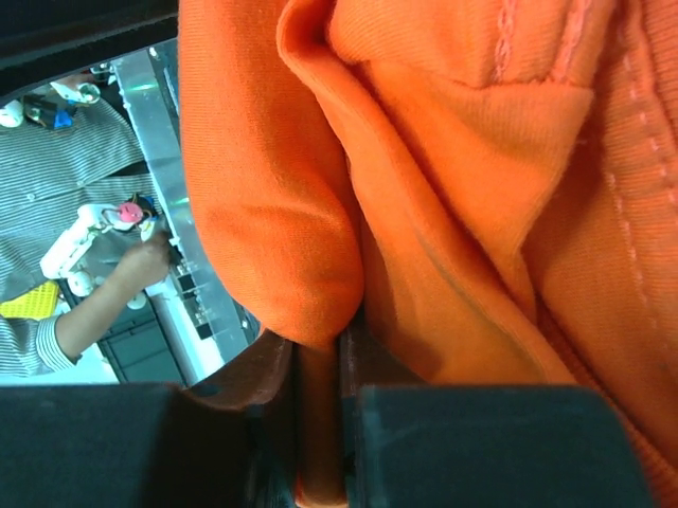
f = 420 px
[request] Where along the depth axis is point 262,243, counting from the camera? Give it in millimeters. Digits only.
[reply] 104
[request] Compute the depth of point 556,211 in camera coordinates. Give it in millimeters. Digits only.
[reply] 72
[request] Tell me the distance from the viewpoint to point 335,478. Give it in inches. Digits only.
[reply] 4.3
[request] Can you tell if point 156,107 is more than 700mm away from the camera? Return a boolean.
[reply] False
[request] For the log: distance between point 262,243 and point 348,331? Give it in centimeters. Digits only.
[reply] 3.3
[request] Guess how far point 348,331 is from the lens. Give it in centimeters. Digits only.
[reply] 11.2
